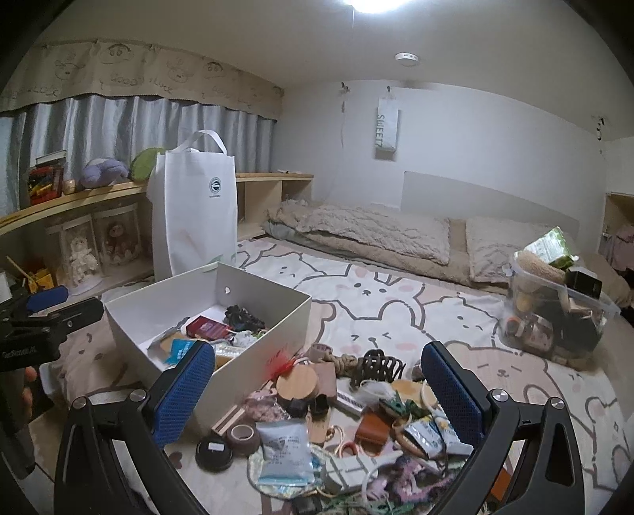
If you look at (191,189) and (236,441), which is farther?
(191,189)

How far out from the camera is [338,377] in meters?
0.411

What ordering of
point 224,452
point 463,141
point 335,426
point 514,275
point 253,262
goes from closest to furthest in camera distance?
point 224,452 → point 335,426 → point 514,275 → point 253,262 → point 463,141

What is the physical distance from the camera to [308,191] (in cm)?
150.1

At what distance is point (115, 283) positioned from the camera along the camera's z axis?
21.07 inches

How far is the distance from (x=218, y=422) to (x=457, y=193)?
4.508ft

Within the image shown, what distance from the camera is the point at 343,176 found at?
1387 mm

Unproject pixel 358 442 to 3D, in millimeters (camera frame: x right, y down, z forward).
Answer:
(55, 238, 279)

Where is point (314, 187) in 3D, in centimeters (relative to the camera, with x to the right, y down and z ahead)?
(-3.5, -54.3, 149.5)

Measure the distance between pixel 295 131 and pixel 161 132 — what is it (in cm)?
89.2

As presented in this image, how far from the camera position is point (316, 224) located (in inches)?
41.33

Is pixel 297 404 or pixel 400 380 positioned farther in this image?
pixel 400 380

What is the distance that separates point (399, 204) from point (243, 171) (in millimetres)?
928

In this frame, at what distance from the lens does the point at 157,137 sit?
2.500ft

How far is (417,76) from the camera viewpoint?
92.5cm

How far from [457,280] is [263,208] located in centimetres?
100.7

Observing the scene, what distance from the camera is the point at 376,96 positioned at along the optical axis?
1.119 metres

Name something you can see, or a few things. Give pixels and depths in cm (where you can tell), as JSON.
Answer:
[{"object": "tape roll", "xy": [242, 435], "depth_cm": 25.0}, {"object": "white open box", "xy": [261, 329]}, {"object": "wooden disc", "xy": [297, 386], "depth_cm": 34.2}]
